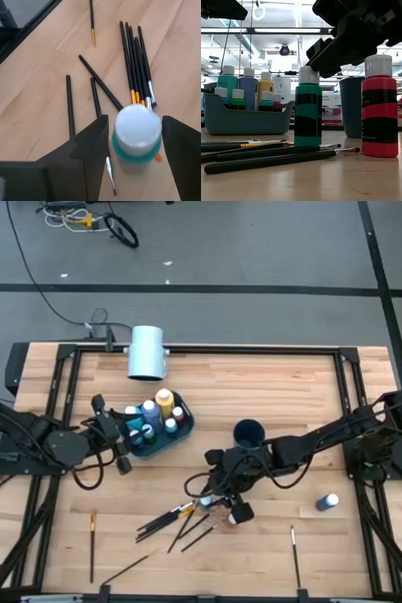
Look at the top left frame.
How far off are the gripper fingertips from the green paint bottle at pixel [136, 137]? Answer in meters. Number only.
0.018
